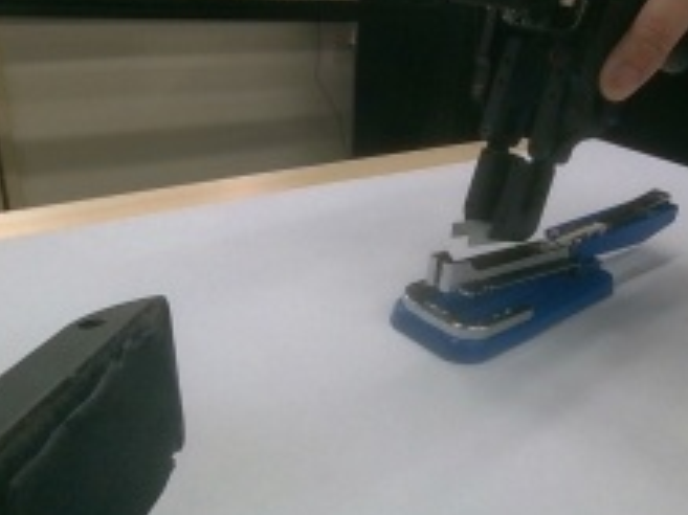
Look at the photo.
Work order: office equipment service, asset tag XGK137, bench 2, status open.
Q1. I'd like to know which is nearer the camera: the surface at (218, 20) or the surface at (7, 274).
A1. the surface at (7, 274)

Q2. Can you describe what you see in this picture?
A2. An open blue stapler sits on a white surface beneath a black gripper with a small silvery piece at its tips, with part of a person's hand at the upper right and a dark gripper finger at the lower left.

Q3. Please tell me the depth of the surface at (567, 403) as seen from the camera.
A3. 11.1 inches

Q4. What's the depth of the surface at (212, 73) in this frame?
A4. 60.9 inches

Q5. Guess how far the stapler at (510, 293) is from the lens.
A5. 13.0 inches

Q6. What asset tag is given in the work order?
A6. The asset tag is XGK137.

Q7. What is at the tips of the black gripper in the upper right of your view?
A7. A small, silvery piece that looks like metal is at its tips.

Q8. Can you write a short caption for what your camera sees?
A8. A black gripper hovers over an open blue stapler on a white tabletop.

